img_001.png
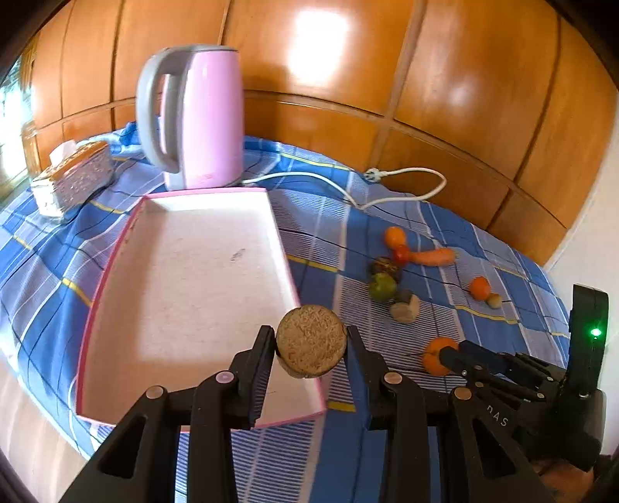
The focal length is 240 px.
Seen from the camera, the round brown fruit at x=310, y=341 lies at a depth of 10.7 cm.
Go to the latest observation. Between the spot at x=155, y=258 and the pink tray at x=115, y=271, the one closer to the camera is the pink tray at x=115, y=271.
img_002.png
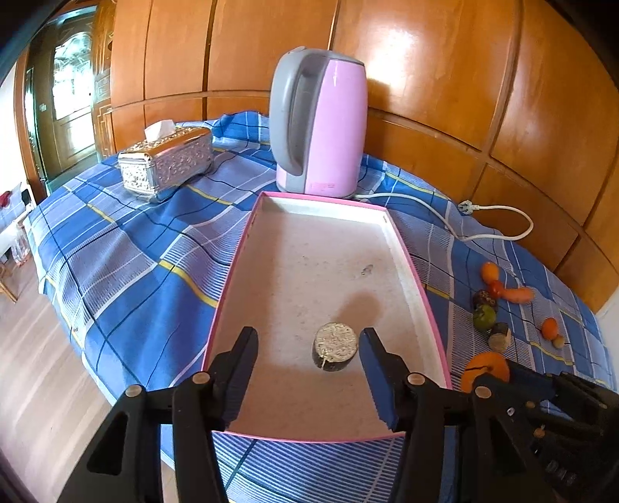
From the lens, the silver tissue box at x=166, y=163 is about 31.6 cm away.
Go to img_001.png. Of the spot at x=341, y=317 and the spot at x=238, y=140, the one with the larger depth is the spot at x=238, y=140.
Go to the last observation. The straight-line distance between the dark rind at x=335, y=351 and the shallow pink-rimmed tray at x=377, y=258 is 15.8 cm.
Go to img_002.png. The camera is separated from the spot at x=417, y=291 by 22.6 cm.
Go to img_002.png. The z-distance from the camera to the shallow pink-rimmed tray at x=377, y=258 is 29.0 cm.
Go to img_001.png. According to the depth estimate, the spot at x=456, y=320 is 26.7 cm from the camera.
